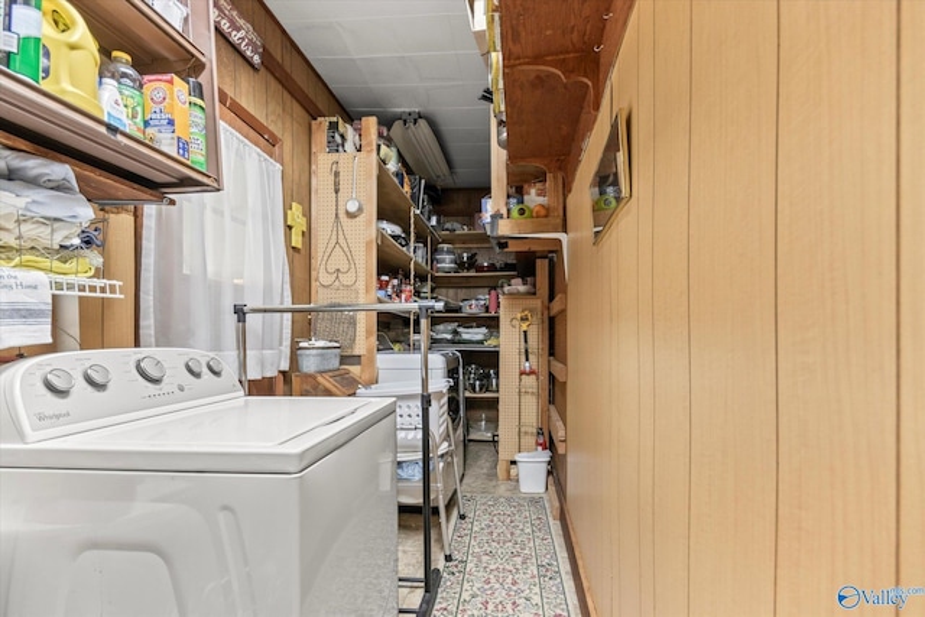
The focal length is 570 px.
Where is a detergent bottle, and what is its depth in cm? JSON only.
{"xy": [197, 126], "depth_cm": 152.8}
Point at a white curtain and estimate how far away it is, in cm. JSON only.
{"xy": [220, 265], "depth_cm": 216.4}
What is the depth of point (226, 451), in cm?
109.3
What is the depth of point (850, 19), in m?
0.705
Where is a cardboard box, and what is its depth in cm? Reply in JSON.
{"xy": [166, 114], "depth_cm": 145.2}
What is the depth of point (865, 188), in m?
0.693
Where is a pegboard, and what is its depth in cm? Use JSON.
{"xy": [343, 246], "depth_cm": 292.5}
